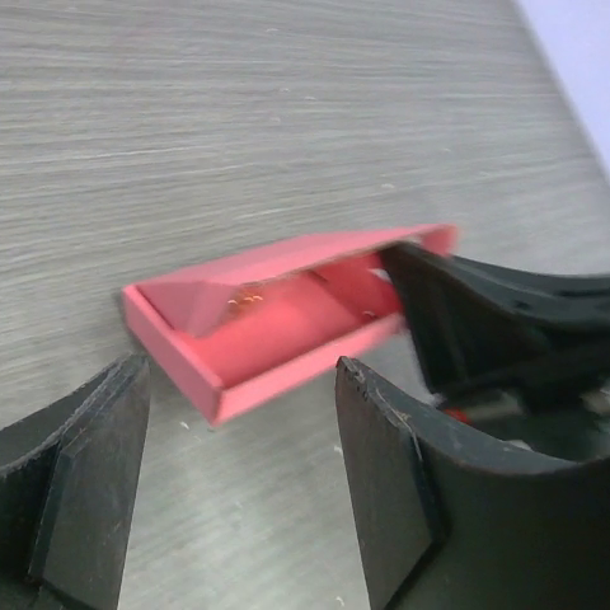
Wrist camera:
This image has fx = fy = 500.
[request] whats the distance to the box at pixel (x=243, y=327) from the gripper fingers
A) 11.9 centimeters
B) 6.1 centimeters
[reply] A)
